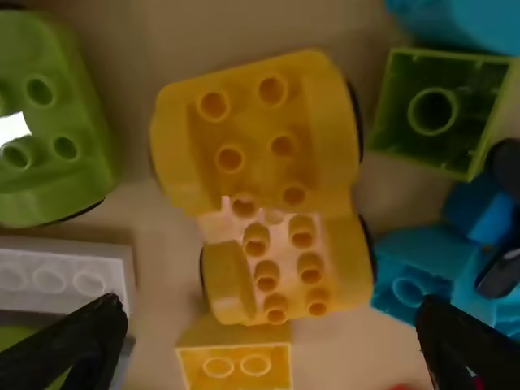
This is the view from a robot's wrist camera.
Along the approach direction, how far must the gripper still advance to reach the green block at pixel (439,99)? No need to be exact. Tell me briefly.
Answer: Looks like 1 inch.
How far sideways must you move the gripper to be aligned with the green block at pixel (439,99)? No need to be exact. Reply in plain English.
Answer: 2 inches right to line up with the green block at pixel (439,99).
Gripper needs to go left or right to reach the yellow block at pixel (221,357)? Tell me briefly.
Answer: Left, that's it.
Estimate the vertical offset, in the end effector's frame, from the end-effector axis to the green block at pixel (439,99). No need to be exact. Tell me briefly.
Answer: Nudge it 2 inches up.
Still short of the yellow block at pixel (221,357) after the jaws advance 0.37 inches straight ahead? Write 1 for yes and 0 for no.
Answer: 1
Give the up/down error between the gripper's forward axis and the yellow block at pixel (221,357), measured in the wrist camera view. No need to be exact. Tell me briefly.
Answer: Shift 2 inches down to line up.
